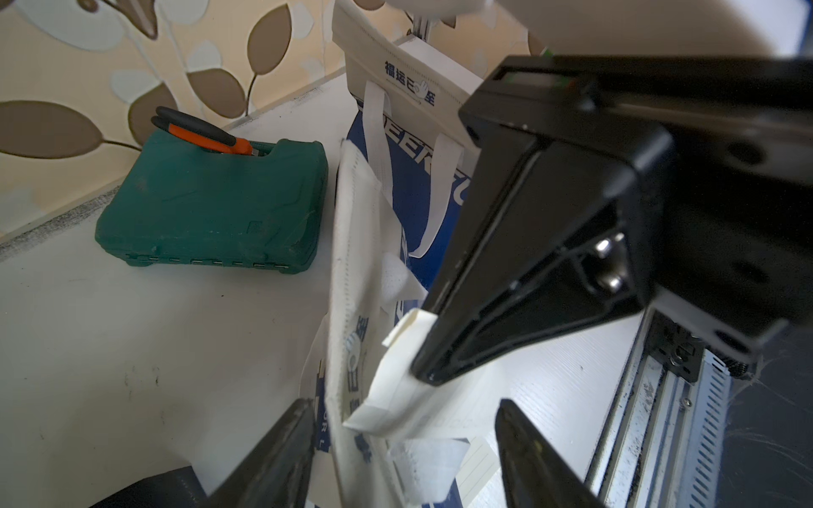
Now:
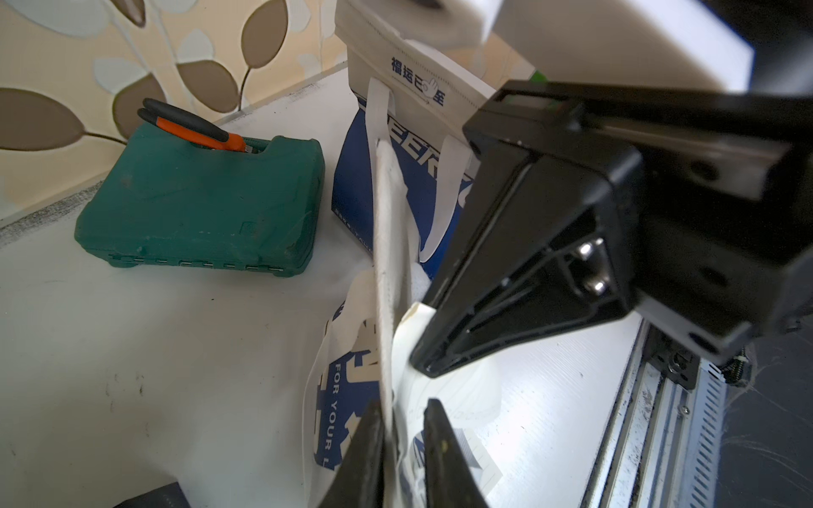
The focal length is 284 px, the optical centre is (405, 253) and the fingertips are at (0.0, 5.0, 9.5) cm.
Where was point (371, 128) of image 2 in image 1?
[368, 130]
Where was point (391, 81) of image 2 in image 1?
[385, 84]
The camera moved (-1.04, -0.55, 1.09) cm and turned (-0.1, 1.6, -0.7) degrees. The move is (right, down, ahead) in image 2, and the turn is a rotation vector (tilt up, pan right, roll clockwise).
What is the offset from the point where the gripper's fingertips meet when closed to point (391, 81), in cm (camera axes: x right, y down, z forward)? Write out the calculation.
Same point in image 1: (385, 84)
Lens distortion: small
Without the rotation = (385, 84) rotated by (0.1, -1.6, 0.7) degrees = (379, 83)
Parallax in x = 379 - 391 = -12 px
Pixels from centre = 379 - 405 = -26 px
Depth = (focal length * move right - pixels from centre * move ahead) / parallax = (284 * (-1.04) - (-26) * 1.09) / (-12) = (-295.36 - (-28.34)) / (-12) = -267.02 / (-12) = 22.3 cm
Right of the camera ~ -1.1 cm
Down from the camera ~ -12.7 cm
Offset = (right, down, depth) - fingertips = (-1.1, -12.7, 22.3) - (0.0, 5.0, 9.5) = (-1.1, -17.7, 12.8) cm
Between the fingers? no
